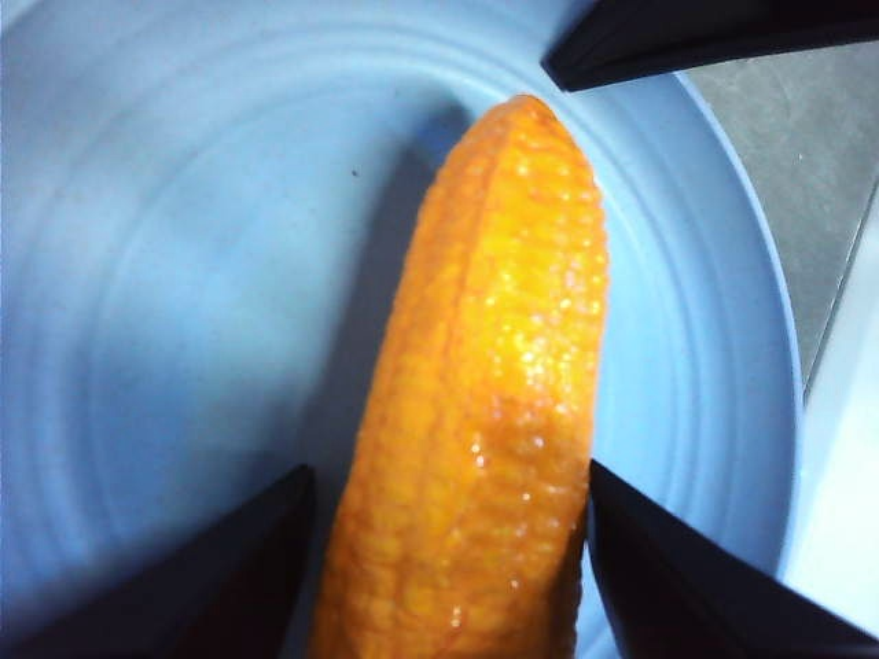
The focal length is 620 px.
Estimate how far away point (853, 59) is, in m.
0.362
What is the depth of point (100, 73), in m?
0.108
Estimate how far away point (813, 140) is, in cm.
34.0
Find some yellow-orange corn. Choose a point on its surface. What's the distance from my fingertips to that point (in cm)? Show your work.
Where the fingertips would meet: at (455, 479), depth: about 12.3 cm
Yellow-orange corn: at (453, 555), depth: about 9.3 cm
Forward = object depth - fingertip depth = 9.3 - 12.3 = -3.0 cm
Right of the fingertips: about 0.0 cm
Down from the fingertips: about 0.4 cm
Straight-line distance = sqrt(forward^2 + right^2 + down^2) = sqrt((-3.0)^2 + 0.0^2 + 0.4^2) = 3.0 cm
